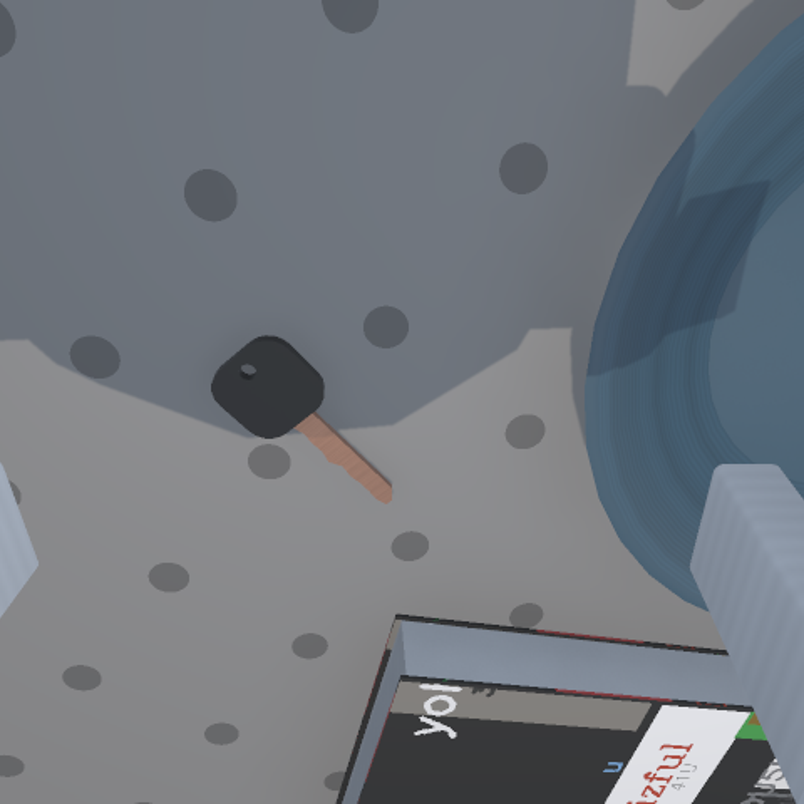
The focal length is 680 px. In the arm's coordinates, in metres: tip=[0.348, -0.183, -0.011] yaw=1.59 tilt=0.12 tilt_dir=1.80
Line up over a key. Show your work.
Key: pixel (287, 404)
Going straight down, the gripper lands at: (358, 322)
Error right in the picture ≈ -0.017 m
Error up in the picture ≈ -0.020 m
Picture right, in the arm's axes = (cos(yaw), sin(yaw)) = (cos(1.59), sin(1.59)) = (-0.019, 1.000)
Picture up, in the arm's axes = (-sin(yaw), cos(yaw)) = (-1.000, -0.019)
Move = error right × picture right + error up × picture up = -0.017 × (-0.019, 1.000) + (-0.020) × (-1.000, -0.019) = (0.020, -0.017) m
Target = tip + move = (0.348, -0.183) + (0.020, -0.017) = (0.368, -0.200) m
Distance to move = √(0.020² + (-0.017)²) = 0.026 m
Lined up already (within 0.02 m)? 0.026 ≥ 0.02, so no
